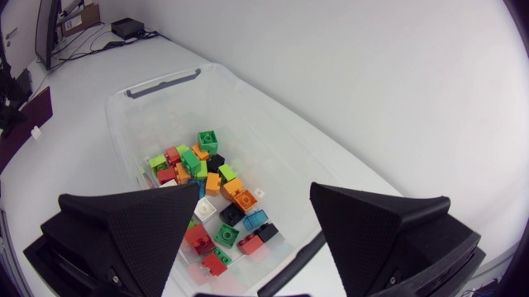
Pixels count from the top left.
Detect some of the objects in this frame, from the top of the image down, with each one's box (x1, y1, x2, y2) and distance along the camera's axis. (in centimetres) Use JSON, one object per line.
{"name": "clear plastic bin", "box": [107, 64, 341, 295], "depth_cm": 26.2}
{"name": "green toy block", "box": [198, 130, 218, 157], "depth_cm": 33.6}
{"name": "orange toy block", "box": [191, 144, 209, 161], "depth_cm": 33.4}
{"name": "red toy block", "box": [164, 147, 180, 167], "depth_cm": 31.8}
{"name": "green toy block", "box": [180, 149, 201, 176], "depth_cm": 28.8}
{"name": "green toy block", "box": [149, 154, 169, 175], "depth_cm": 30.0}
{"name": "green toy block", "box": [194, 161, 207, 181], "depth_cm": 31.0}
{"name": "orange toy block", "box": [174, 163, 191, 185], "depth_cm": 30.0}
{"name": "green toy block", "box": [218, 164, 236, 183], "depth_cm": 32.1}
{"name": "red toy block", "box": [157, 168, 176, 185], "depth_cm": 28.6}
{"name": "orange toy block", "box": [205, 172, 221, 196], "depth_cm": 30.9}
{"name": "orange toy block", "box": [221, 177, 243, 201], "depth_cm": 31.1}
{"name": "orange toy block", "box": [233, 190, 257, 212], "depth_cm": 31.7}
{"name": "blue translucent toy block", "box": [243, 210, 268, 230], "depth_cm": 28.5}
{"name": "green toy block", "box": [214, 224, 240, 248], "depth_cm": 26.9}
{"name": "red toy block", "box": [238, 234, 264, 255], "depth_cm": 25.3}
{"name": "green toy block", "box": [212, 248, 231, 266], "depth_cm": 23.5}
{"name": "red toy block", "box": [202, 252, 227, 276], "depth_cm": 20.4}

